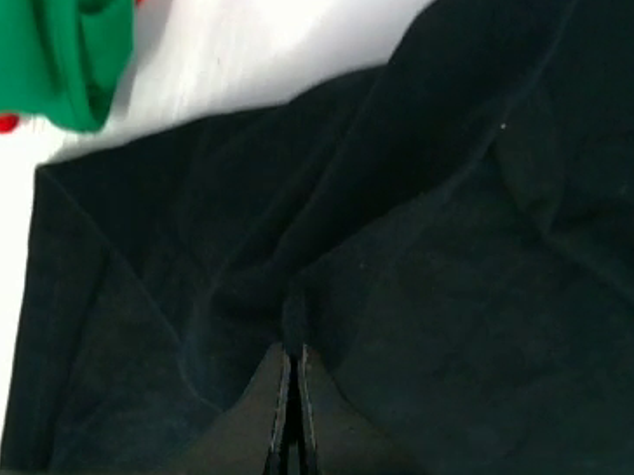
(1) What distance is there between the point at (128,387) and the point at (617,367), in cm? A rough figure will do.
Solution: 22 centimeters
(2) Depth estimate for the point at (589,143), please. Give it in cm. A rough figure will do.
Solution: 29 centimeters
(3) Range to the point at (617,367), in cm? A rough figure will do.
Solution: 32 centimeters
